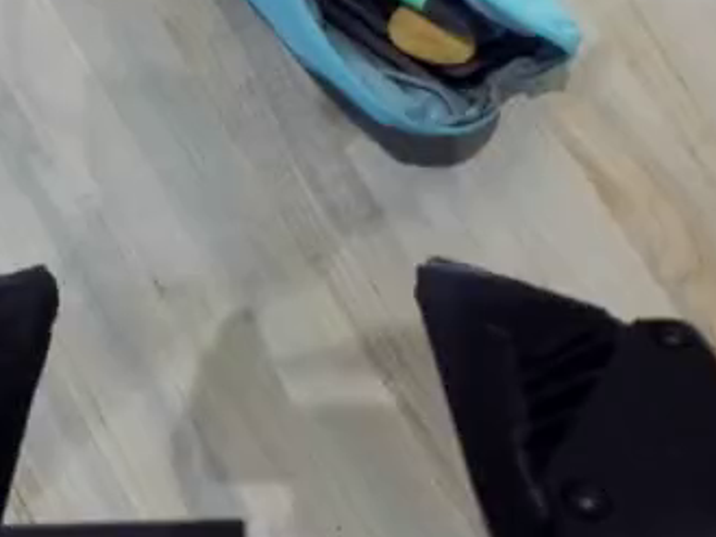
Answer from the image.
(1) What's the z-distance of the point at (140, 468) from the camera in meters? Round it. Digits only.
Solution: 0.41
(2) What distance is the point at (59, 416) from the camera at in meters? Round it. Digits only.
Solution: 0.41
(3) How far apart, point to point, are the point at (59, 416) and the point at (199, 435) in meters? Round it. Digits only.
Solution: 0.08
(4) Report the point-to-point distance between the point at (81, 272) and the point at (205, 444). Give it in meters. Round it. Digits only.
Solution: 0.11
